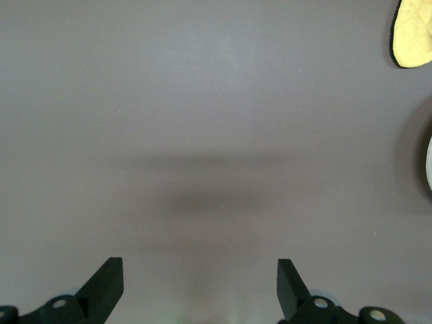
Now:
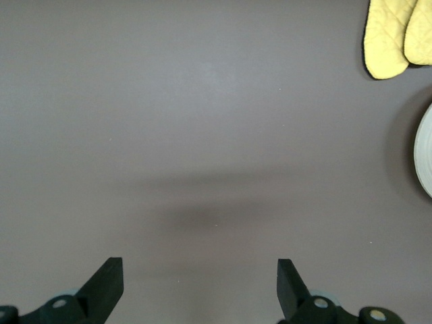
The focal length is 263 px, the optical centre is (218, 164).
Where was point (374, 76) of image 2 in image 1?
[400, 64]
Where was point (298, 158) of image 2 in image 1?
[311, 145]
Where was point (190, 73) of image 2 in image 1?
[208, 46]
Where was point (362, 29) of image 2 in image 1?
[394, 11]
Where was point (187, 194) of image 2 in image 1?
[196, 173]
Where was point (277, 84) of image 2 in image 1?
[297, 64]
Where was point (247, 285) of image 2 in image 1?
[248, 267]
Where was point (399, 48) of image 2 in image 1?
[430, 36]
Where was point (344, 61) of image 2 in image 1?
[370, 46]
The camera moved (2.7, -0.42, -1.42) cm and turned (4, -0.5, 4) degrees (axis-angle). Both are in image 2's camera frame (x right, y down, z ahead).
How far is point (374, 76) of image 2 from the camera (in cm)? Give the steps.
Match in image 1: (400, 64)
Lens distortion: small
Without the rotation = (400, 64) rotated by (-4, 0.5, -4) degrees = (392, 72)
Shift in x = 392 - 374 = 18 px
Pixels from centre = 392 - 218 = 174 px
Depth = (focal length * move right - pixels from centre * move ahead) / shift = (263 * 2.7 - 174 * (-1.42)) / 18 = (710.1 - (-247.08)) / 18 = 957.18 / 18 = 53.2 cm
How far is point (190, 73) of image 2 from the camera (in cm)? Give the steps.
Match in image 1: (208, 46)
Lens distortion: small
Without the rotation = (208, 46) rotated by (-4, 0.5, -4) degrees = (203, 68)
Shift in x = 203 - 190 = 13 px
Pixels from centre = 203 - 218 = -15 px
Depth = (focal length * move right - pixels from centre * move ahead) / shift = (263 * 2.7 - (-15) * (-1.42)) / 13 = (710.1 - 21.3) / 13 = 688.8 / 13 = 53.0 cm
